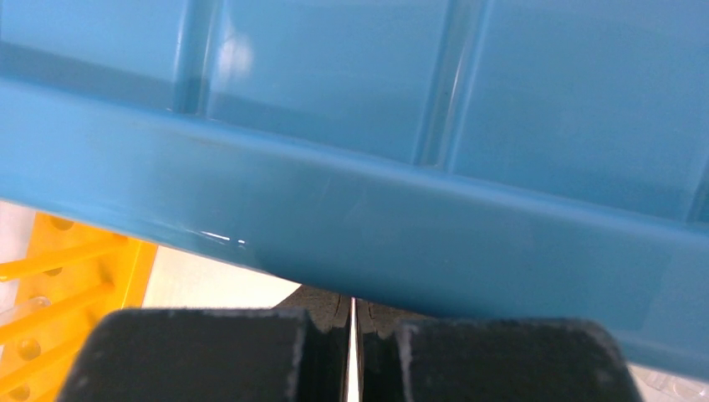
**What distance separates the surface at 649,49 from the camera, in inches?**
3 inches

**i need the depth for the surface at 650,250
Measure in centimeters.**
7 centimeters

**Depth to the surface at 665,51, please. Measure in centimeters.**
9 centimeters

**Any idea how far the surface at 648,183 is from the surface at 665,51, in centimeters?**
3 centimeters

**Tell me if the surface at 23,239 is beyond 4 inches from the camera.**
yes

